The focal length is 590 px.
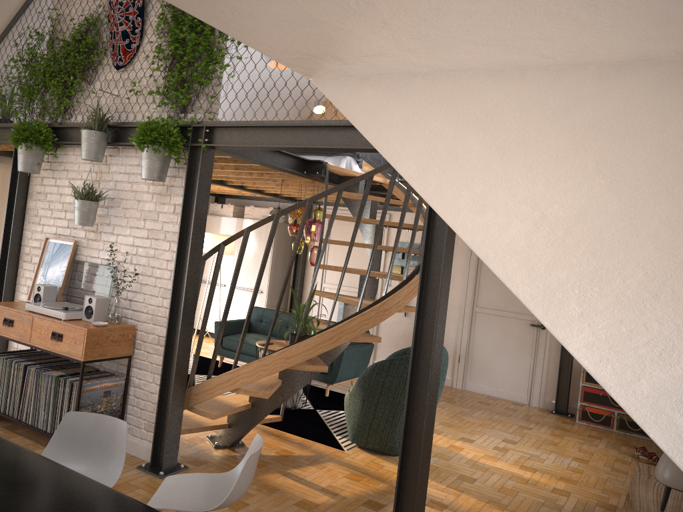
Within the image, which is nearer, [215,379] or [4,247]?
[215,379]

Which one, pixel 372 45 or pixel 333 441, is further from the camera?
pixel 333 441

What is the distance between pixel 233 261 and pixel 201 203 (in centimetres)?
534

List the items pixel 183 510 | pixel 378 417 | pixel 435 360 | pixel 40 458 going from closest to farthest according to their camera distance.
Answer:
pixel 40 458, pixel 183 510, pixel 435 360, pixel 378 417

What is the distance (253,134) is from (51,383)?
2355 millimetres

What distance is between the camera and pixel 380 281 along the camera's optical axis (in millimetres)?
8769

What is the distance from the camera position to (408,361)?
16.3ft

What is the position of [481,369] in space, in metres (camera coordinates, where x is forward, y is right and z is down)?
(7.93, 1.88, 1.86)

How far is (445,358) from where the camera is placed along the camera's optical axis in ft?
16.9

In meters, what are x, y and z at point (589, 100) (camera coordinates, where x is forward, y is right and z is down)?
(1.25, 0.52, -0.28)

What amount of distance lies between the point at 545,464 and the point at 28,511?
4786mm

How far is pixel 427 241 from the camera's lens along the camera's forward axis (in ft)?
11.0

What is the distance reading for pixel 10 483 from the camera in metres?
1.80

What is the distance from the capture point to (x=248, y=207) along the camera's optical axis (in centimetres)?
951

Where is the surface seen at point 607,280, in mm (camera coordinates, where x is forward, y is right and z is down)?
(1200, 540, 100)

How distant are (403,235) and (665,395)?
7.55m

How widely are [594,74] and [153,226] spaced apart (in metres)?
3.88

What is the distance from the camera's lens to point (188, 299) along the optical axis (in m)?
4.25

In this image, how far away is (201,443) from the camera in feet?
16.0

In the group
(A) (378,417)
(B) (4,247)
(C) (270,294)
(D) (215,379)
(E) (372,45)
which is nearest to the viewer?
(E) (372,45)

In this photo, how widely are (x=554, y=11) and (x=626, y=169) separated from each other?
380 mm

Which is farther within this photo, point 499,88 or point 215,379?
point 215,379

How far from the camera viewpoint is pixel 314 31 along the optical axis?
4.07 ft
